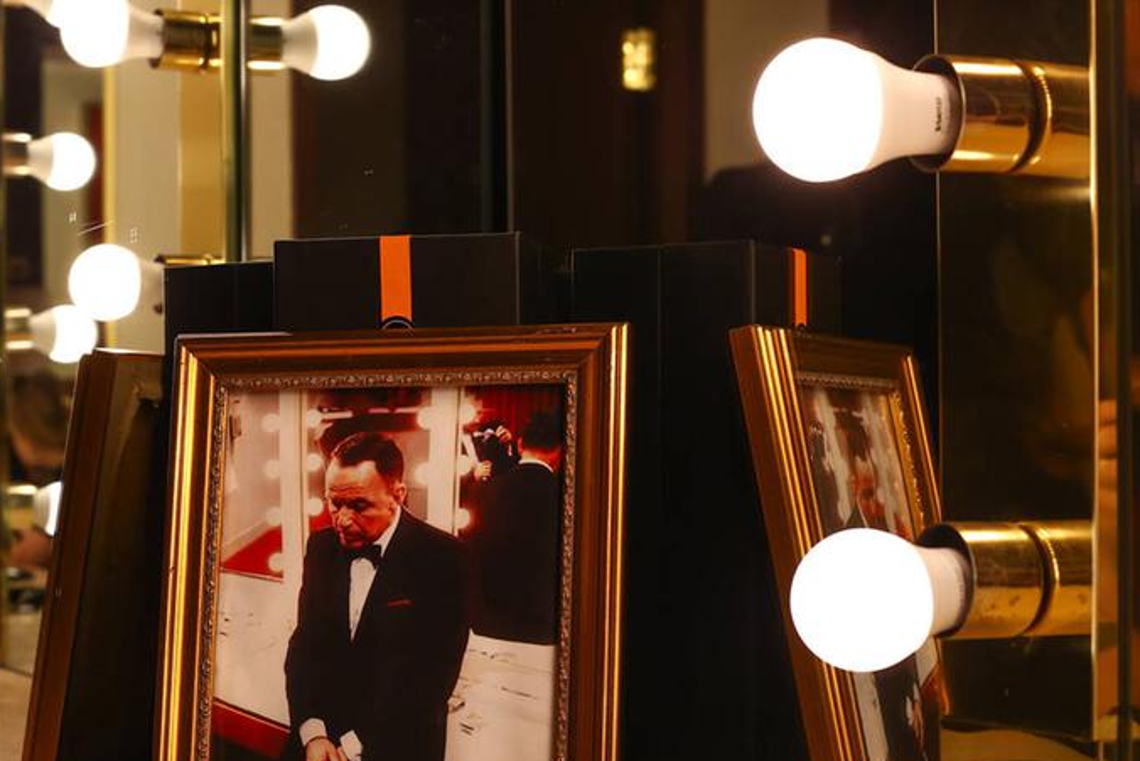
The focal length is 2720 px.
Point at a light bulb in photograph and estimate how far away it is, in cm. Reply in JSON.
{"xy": [849, 110], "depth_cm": 114.4}
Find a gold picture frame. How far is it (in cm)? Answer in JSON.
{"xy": [574, 648], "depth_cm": 140.5}
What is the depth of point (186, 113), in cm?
194.6
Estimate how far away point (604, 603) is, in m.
1.41
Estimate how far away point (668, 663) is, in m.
1.51
